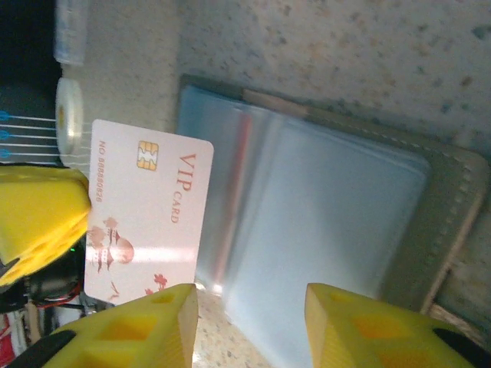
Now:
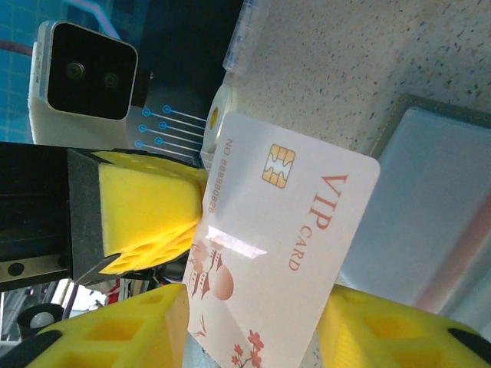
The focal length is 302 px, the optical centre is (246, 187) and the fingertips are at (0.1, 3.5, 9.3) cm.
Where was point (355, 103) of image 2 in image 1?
[161, 86]
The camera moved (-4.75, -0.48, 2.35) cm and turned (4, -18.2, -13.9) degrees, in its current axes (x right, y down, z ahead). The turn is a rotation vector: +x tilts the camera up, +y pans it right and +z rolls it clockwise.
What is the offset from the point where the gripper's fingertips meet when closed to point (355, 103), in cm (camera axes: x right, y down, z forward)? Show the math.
Same point in image 1: (161, 86)
Lens distortion: small
Without the rotation = (161, 86) rotated by (-4, 18.2, 13.9) degrees = (282, 106)
Disparity in x = 282 - 355 = -73 px
Pixels from centre = 282 - 246 = 36 px
Depth = (focal length * move right - pixels from centre * move ahead) / disparity = (302 * (-4.75) - 36 * 2.35) / (-73) = (-1434.5 - 84.6) / (-73) = -1519.1 / (-73) = 20.8 cm
Right of the camera = (x - centre x) * depth / focal length = (355 - 246) * 20.8 / 302 = 7.5 cm
Down from the camera = (y - centre y) * depth / focal length = (103 - 187) * 20.8 / 302 = -5.8 cm
From the fingertips = (right, down, depth) - fingertips = (7.5, -5.8, 20.8) - (0.1, 3.5, 9.3) = (7.4, -9.3, 11.5) cm
Between the fingers? no
